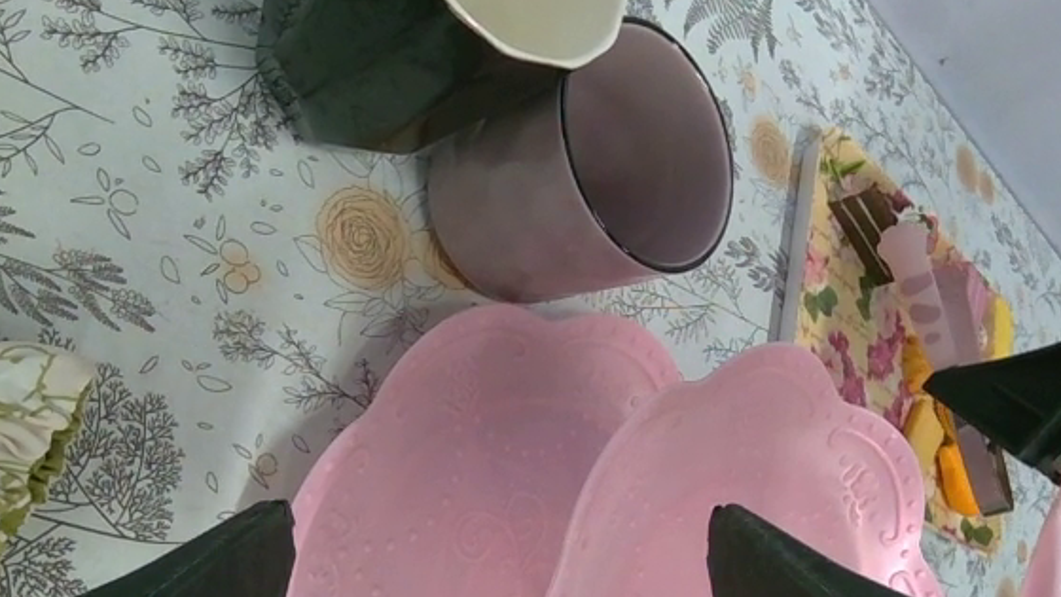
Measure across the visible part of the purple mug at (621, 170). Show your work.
Actual size ≈ 11.6 cm
Endpoints: (463, 276), (717, 106)
Size in pixels = sqrt((717 - 463)^2 + (276 - 106)^2) = 306 px
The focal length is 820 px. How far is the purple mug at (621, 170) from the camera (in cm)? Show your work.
Depth = focal length * actual size / size in pixels = 820 * 11.6 / 306 = 31.1 cm
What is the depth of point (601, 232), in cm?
26.9
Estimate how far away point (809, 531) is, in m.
0.27
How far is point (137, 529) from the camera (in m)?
0.25
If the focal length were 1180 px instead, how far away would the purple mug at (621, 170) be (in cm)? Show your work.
Depth = focal length * actual size / size in pixels = 1180 * 11.6 / 306 = 44.7 cm
